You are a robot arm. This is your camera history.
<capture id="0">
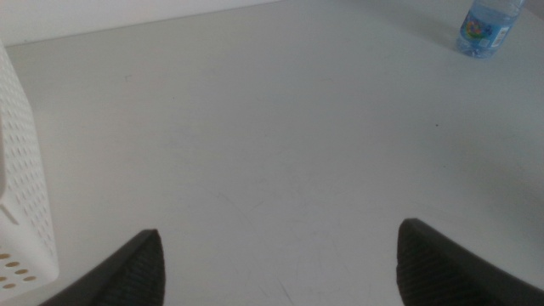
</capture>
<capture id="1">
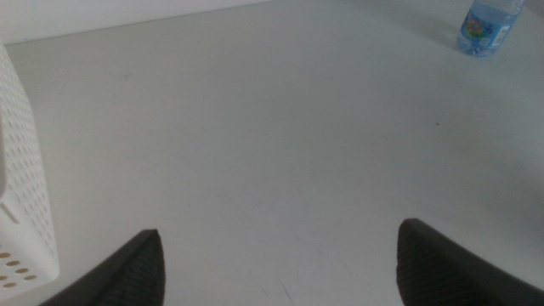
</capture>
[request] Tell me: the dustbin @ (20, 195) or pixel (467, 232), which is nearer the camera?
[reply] dustbin @ (20, 195)
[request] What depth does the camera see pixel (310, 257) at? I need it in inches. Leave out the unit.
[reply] 14.8
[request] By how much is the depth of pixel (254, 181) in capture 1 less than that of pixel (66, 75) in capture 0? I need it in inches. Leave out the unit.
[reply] 3.9
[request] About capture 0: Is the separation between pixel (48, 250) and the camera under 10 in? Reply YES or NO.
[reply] NO.
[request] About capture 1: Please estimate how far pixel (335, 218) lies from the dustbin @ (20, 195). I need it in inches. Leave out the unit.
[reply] 11.1
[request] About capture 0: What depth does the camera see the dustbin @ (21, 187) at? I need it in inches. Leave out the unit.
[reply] 12.0
